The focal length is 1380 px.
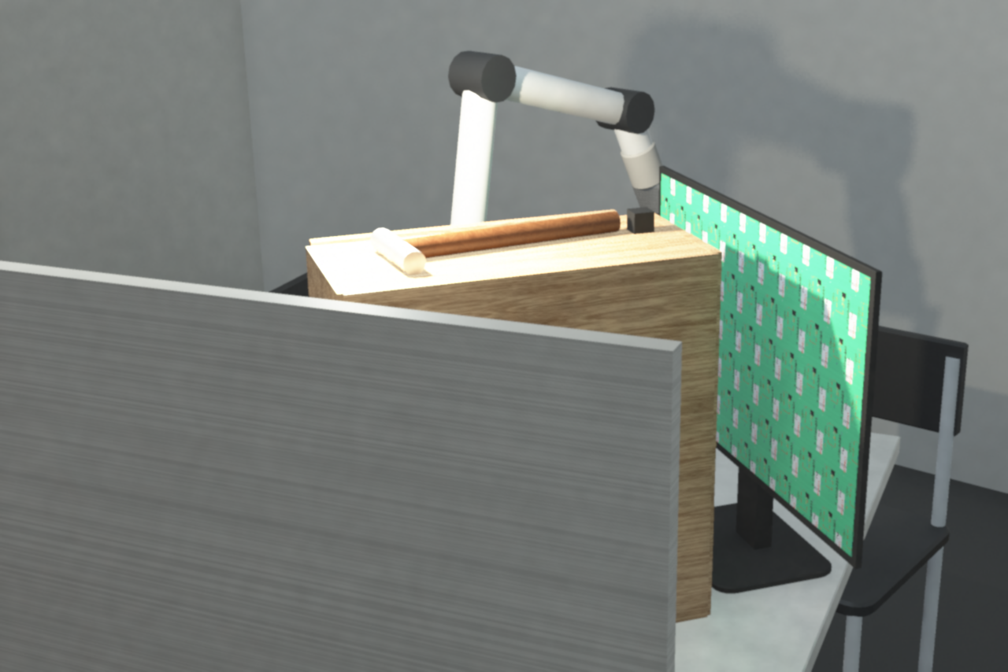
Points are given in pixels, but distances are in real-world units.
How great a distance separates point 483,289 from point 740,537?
0.618 m

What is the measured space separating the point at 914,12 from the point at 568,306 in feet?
8.615

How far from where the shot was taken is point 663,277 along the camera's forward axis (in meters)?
1.537

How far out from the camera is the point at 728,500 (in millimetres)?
2007

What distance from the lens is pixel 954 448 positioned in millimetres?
4042

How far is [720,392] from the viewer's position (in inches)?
73.23

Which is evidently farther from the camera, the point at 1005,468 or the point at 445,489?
the point at 1005,468

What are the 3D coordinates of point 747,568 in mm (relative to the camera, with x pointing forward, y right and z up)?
(1794, 317, -302)

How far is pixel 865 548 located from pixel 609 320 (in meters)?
1.398

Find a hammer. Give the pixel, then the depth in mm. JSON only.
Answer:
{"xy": [487, 238], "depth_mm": 1566}

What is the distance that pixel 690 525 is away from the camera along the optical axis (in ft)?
5.417

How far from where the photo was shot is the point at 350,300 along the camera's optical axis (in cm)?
143.6

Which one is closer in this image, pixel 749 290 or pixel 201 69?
pixel 749 290

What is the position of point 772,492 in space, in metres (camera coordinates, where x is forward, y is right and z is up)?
(1.750, 0.340, -0.199)

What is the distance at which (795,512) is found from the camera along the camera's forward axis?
1.694m

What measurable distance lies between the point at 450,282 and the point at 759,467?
54.3cm

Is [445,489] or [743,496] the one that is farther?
[743,496]

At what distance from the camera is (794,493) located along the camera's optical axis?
169.1 cm
